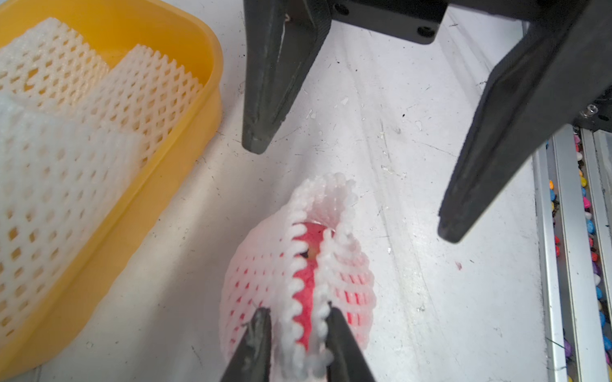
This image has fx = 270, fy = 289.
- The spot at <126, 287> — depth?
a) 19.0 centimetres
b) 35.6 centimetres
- a
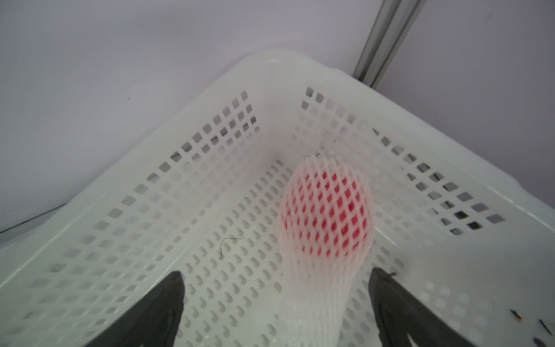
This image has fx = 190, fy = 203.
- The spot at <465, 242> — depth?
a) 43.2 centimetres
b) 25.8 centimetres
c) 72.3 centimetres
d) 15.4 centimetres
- d
